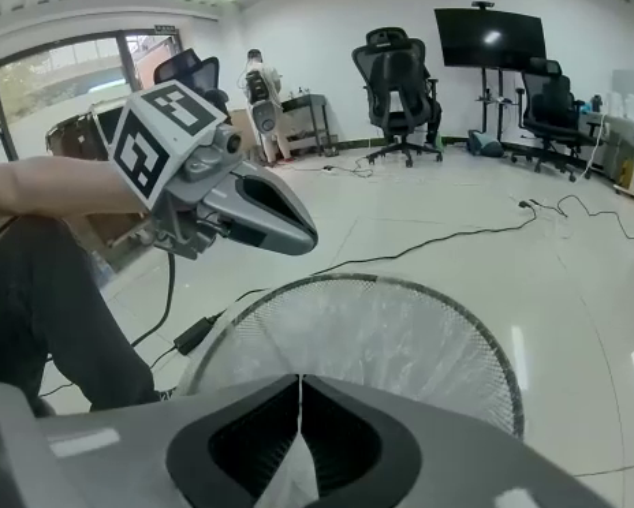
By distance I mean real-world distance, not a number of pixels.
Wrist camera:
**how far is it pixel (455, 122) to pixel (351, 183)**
approx 215 centimeters

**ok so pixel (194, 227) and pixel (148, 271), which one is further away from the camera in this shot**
I think pixel (148, 271).

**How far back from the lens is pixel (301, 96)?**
It's roughly 244 centimeters from the lens.

